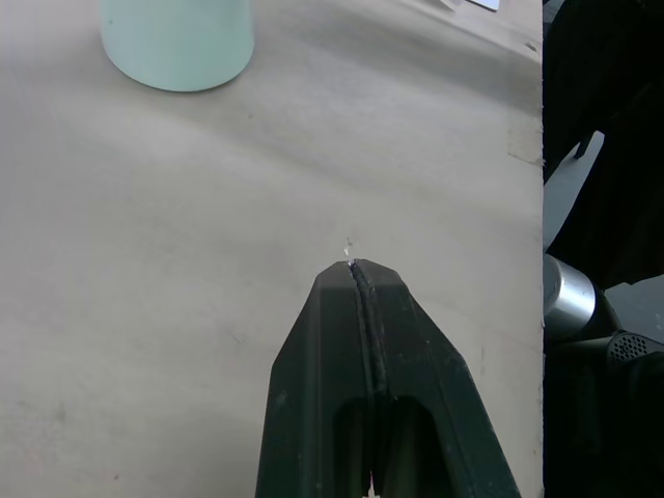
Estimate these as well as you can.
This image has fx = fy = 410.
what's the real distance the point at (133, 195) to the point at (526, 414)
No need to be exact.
It comes to 187 millimetres.
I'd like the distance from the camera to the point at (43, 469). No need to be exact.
Somewhere near 115 millimetres.
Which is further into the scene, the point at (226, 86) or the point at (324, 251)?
The point at (226, 86) lies farther out.
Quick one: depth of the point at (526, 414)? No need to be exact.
About 166 millimetres from the camera.
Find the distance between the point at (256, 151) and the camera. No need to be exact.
That's 202 millimetres.
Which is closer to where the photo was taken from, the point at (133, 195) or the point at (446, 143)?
The closer one is the point at (133, 195).
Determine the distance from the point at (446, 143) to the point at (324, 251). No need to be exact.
Just about 119 millimetres.
